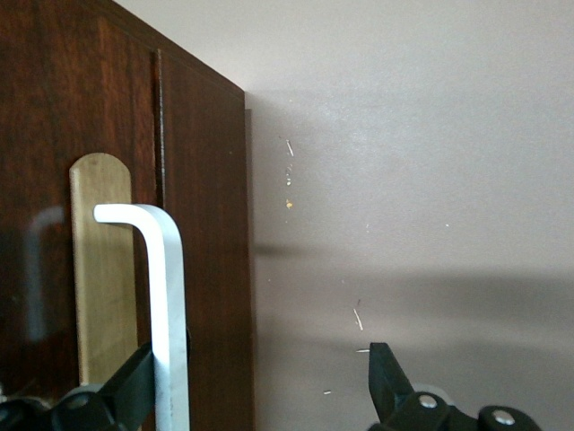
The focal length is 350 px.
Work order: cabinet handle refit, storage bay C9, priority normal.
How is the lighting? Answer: The lighting is rather dim, with soft shadows on the wall.
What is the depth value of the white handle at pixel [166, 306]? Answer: 13.3 cm
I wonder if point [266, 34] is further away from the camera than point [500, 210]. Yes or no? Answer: yes
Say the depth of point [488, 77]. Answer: 22.9 cm
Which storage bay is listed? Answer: The work order lists storage bay C9.
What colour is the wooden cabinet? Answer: Dark reddish brown
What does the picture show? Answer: A dark wooden cabinet with a pale curved handle stands against a scuffed grey wall, with black gripper parts at the bottom edge.
